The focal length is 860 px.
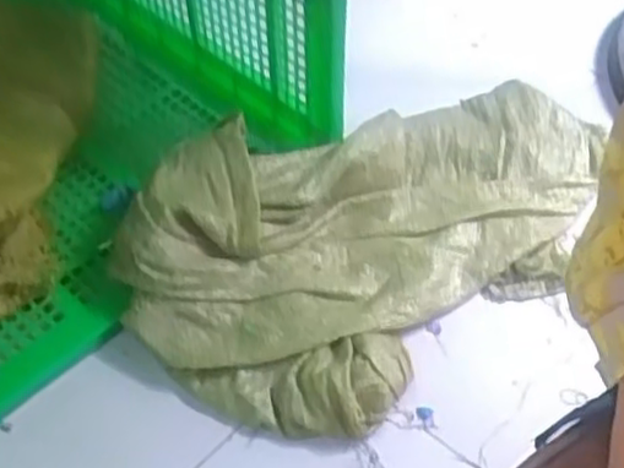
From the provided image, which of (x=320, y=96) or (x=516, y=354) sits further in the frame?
(x=320, y=96)

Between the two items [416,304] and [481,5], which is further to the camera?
[481,5]

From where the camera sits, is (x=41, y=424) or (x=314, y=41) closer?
(x=41, y=424)

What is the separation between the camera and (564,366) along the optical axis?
92.6 cm

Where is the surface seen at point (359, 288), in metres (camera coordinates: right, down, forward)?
(0.055, 0.063, 0.965)

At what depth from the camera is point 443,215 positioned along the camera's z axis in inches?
41.63

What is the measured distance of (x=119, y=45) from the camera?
1240mm

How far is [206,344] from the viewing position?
0.918 meters

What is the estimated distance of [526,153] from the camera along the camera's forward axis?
1.101 meters

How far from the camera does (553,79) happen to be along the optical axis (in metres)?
1.461

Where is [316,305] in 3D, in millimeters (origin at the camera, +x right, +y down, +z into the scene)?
(6, 80, 938)

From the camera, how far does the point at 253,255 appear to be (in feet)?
3.181

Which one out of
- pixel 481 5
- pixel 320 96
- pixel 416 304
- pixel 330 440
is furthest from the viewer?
pixel 481 5

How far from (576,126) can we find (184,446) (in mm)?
648

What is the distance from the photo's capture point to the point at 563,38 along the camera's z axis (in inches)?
55.96

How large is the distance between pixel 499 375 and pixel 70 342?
46.8 centimetres

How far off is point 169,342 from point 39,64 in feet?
1.447

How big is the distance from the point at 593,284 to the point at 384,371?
599 millimetres

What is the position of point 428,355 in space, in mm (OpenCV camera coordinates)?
(130, 136, 939)

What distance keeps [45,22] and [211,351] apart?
21.62 inches

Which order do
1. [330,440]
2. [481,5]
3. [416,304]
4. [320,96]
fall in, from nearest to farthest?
[330,440] < [416,304] < [320,96] < [481,5]

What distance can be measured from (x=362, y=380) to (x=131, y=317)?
25.5 cm

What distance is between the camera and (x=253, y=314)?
0.931 m
